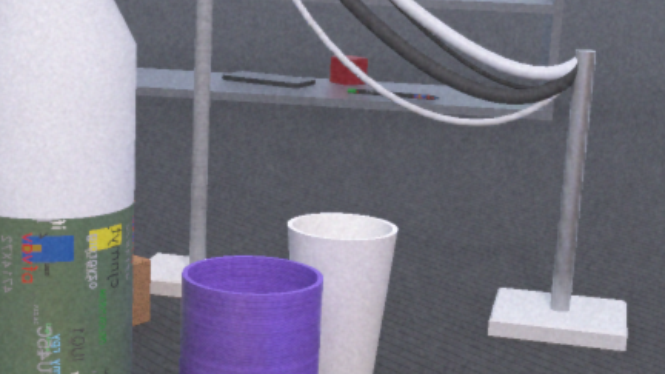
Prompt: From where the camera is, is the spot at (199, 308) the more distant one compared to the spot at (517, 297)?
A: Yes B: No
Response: B

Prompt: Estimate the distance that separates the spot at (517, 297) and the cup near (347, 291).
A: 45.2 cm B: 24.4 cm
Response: B

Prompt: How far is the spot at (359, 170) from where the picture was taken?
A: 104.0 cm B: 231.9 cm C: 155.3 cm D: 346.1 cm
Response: C

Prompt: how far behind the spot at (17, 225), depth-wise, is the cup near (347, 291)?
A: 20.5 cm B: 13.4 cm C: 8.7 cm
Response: A

